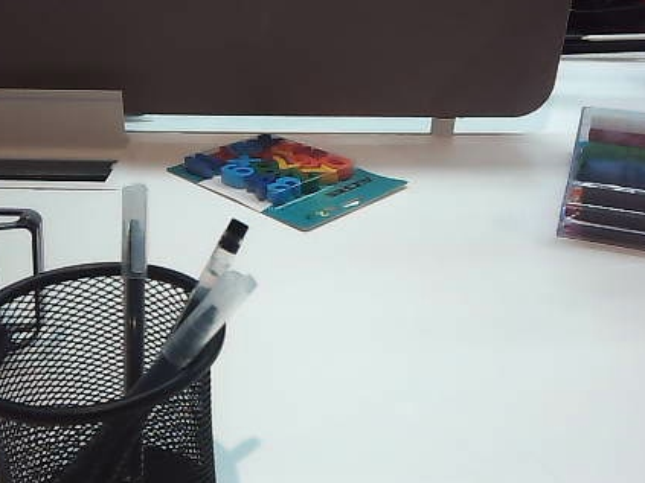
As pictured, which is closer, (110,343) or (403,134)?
(110,343)

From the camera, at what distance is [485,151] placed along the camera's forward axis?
69.4 centimetres

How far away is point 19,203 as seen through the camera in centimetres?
55.3

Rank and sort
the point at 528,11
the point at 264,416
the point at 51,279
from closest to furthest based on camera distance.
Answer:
the point at 51,279 < the point at 264,416 < the point at 528,11

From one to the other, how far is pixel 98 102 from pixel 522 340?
45.5 cm

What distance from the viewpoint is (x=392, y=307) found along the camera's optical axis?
43.2 centimetres

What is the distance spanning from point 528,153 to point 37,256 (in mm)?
501

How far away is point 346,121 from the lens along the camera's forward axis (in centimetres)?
72.4

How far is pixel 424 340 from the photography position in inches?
15.75

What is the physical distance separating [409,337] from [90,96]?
1.369 feet

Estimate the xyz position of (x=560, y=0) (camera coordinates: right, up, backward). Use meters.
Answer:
(0.220, 0.223, -0.674)

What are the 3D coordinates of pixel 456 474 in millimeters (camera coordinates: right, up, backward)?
(59, -103, -307)

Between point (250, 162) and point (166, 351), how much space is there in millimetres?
415

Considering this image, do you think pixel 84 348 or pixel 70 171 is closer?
pixel 84 348

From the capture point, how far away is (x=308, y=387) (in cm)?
35.7

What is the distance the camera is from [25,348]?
0.256 meters

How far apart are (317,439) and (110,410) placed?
14.9 cm

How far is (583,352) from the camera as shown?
39.5 cm

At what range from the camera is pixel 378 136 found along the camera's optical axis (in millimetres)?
730

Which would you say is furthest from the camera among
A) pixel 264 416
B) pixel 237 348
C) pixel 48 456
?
pixel 237 348

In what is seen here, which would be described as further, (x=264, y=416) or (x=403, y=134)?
(x=403, y=134)

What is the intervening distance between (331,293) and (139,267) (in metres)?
0.203

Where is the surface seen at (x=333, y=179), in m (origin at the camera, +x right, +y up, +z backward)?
(0.009, 0.054, -0.606)
